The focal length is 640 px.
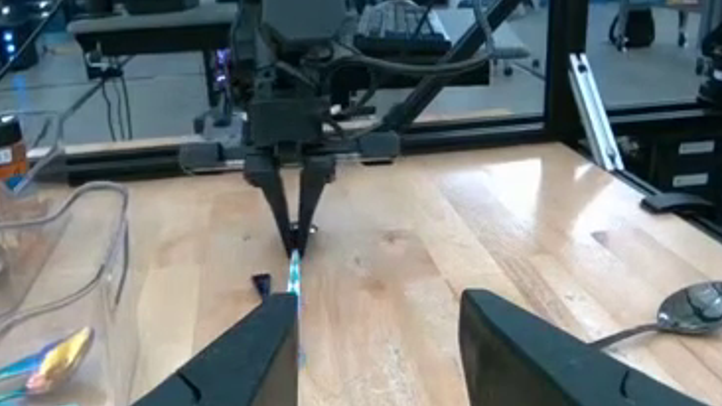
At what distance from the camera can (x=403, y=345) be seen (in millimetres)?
420

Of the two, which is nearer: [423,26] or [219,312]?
[219,312]

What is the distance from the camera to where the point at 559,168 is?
713 millimetres

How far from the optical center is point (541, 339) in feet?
0.278

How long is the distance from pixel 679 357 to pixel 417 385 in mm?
161

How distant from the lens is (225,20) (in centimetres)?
105.6

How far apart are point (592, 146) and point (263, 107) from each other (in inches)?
16.64

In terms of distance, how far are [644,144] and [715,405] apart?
51.8cm

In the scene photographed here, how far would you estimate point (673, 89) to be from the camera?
360.1 cm

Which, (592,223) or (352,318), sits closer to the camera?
(352,318)

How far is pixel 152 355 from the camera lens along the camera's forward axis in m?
0.415

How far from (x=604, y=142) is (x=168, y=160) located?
499mm

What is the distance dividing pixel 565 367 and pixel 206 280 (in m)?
0.457

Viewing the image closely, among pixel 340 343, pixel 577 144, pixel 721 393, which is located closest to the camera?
pixel 721 393

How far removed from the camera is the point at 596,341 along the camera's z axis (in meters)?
0.413

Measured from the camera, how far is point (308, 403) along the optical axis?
0.370m

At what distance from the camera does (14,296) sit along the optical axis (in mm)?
486

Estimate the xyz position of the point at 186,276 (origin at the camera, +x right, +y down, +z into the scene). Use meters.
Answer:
(-0.144, 0.061, 0.515)

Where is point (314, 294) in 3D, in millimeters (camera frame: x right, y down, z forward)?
(-36, 69, 482)

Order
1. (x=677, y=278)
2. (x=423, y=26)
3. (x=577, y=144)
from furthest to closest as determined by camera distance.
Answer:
(x=423, y=26)
(x=577, y=144)
(x=677, y=278)

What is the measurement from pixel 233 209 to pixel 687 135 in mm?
570

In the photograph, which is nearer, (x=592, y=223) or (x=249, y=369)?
(x=249, y=369)

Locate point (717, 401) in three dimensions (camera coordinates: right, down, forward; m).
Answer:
(0.194, 0.109, 0.364)
